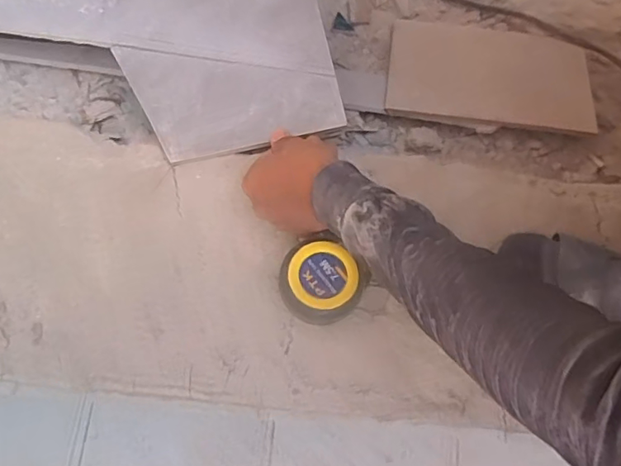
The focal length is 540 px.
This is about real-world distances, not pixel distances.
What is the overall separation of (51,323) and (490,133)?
48.0 centimetres

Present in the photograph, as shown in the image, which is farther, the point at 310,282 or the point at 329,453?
the point at 329,453

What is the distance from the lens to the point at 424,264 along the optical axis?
32.1 centimetres

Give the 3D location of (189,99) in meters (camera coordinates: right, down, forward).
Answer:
(-0.118, -0.130, 0.523)

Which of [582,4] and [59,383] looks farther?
[582,4]

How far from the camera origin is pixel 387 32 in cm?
65.2

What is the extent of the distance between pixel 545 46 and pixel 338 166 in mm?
402

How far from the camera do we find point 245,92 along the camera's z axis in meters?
0.520

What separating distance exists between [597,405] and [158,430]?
477 millimetres

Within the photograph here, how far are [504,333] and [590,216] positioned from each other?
288mm

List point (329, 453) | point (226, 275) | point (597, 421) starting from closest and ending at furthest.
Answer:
point (597, 421) → point (226, 275) → point (329, 453)

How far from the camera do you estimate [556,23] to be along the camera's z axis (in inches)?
25.30

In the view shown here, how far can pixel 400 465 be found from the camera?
585 millimetres

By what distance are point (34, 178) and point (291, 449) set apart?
1.251ft

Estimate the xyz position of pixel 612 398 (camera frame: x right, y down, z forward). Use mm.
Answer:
(130, 72, 232)

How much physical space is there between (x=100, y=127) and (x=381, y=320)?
1.198 ft

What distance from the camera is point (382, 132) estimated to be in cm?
59.6

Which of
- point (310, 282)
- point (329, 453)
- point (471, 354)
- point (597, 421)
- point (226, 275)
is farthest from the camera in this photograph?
point (329, 453)

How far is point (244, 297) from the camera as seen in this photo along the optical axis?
1.550ft

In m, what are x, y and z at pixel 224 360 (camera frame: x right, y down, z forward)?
(-0.073, 0.108, 0.453)

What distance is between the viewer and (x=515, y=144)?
1.969 ft

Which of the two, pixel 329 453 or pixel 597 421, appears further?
pixel 329 453

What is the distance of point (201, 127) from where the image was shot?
51.4 cm
